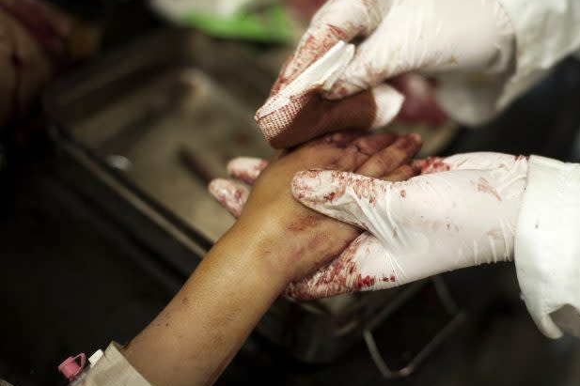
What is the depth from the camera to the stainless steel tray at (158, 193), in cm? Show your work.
Edge pixels: (163, 29), (316, 364)
Actual size parallel to the image plane ≈ 28.5 cm
Apparent size = √((316 - 163)² + (364 - 29)²) = 368 px
Focal length ≈ 1260 px
Depth = focal length · actual size / apparent size = 1260 · 28.5 / 368 = 97.6 cm
